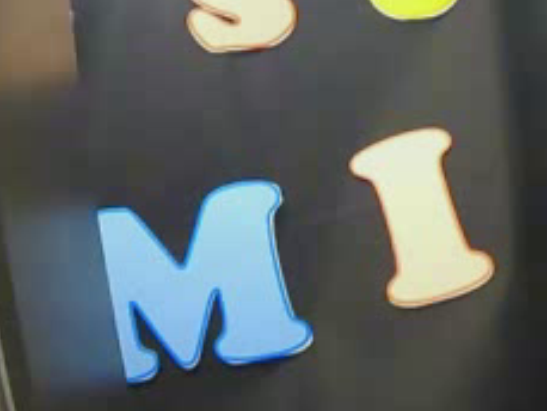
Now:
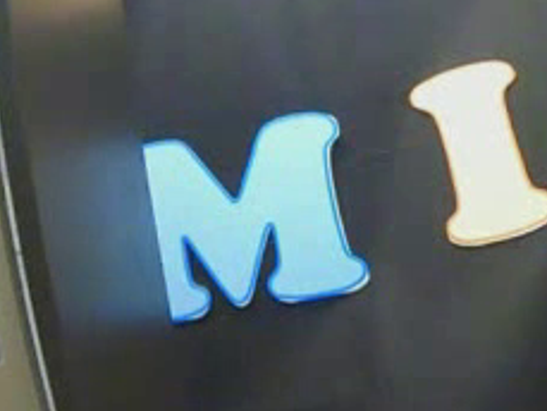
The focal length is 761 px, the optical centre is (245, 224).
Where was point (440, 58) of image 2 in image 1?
[379, 126]
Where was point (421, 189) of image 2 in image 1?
[361, 253]
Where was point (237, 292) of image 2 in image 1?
[185, 355]
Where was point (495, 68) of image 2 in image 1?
[432, 134]
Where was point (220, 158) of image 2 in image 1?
[167, 226]
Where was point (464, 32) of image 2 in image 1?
[402, 99]
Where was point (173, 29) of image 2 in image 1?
[122, 100]
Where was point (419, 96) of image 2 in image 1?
[359, 163]
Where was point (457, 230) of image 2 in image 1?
[397, 292]
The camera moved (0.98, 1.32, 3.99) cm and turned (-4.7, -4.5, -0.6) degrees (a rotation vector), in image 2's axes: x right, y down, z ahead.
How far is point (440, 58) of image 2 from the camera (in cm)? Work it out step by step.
Same point in image 1: (379, 126)
Lens distortion: too large to triangulate
Estimated depth ≈ 104.9 cm
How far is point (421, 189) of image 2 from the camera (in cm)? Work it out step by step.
Same point in image 1: (361, 253)
Lens distortion: small
With the camera's turn undone = (361, 253) rotated by (4.7, 4.5, 0.6) degrees = (423, 192)
Shift in y = 192 - 189 = 3 px, too small to triangulate
Estimated depth ≈ 100.7 cm
